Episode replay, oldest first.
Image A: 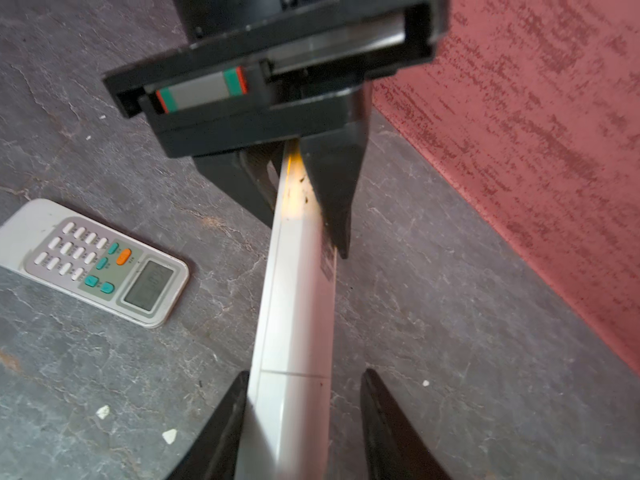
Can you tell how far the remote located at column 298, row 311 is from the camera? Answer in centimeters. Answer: 9.3 cm
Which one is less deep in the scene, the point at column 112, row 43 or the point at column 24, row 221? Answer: the point at column 24, row 221
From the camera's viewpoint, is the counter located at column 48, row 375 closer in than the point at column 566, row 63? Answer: yes
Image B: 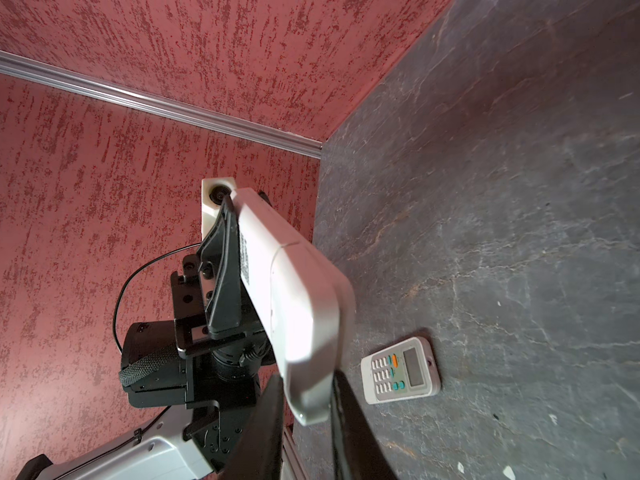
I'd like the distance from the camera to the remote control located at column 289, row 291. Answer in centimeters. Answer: 9.1 cm
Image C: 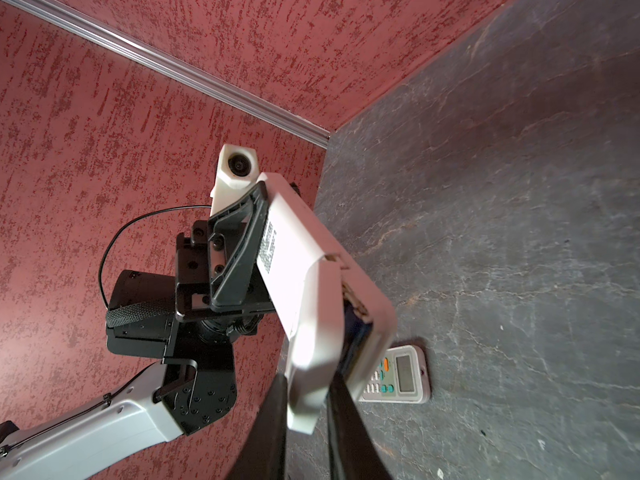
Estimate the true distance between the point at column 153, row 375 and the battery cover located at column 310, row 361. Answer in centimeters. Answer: 28.6 cm
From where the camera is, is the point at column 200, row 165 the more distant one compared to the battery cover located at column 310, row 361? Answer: yes
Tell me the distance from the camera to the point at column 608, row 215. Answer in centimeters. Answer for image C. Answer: 21.5 cm
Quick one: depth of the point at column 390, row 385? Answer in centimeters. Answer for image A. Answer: 27.7 cm
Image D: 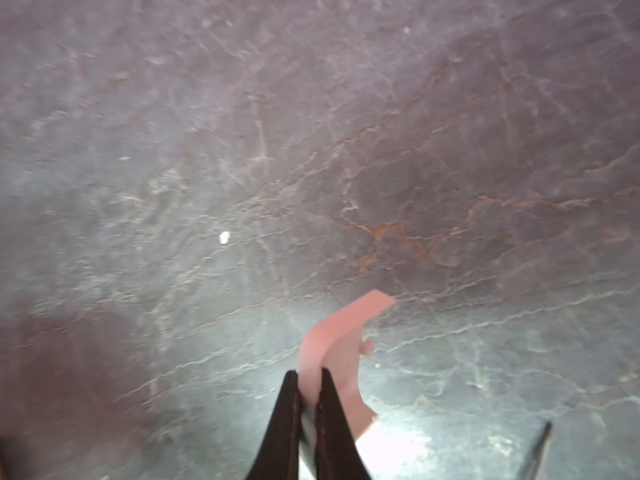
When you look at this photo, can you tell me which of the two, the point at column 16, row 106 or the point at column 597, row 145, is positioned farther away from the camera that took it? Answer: the point at column 16, row 106
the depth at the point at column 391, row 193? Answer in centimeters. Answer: 14.7 cm
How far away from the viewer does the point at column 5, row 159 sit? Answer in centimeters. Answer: 21.2 cm
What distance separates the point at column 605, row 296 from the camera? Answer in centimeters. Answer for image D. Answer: 12.8 cm
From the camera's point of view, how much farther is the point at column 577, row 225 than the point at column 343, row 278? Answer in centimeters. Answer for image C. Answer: 12.7 cm
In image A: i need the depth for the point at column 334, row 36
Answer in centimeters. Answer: 6.3 cm
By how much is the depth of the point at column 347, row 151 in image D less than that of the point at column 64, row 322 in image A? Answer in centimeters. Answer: 4.0 cm
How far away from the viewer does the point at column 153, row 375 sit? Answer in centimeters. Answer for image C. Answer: 28.2 cm
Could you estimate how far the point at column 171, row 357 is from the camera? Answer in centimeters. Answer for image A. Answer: 21.2 cm
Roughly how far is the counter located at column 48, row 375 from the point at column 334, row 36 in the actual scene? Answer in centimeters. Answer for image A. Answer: 26.2 cm
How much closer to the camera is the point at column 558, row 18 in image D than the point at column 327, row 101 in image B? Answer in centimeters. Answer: 48.5 cm
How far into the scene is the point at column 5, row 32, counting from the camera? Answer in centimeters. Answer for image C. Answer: 49.7 cm
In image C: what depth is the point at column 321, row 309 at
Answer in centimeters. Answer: 8.6 cm
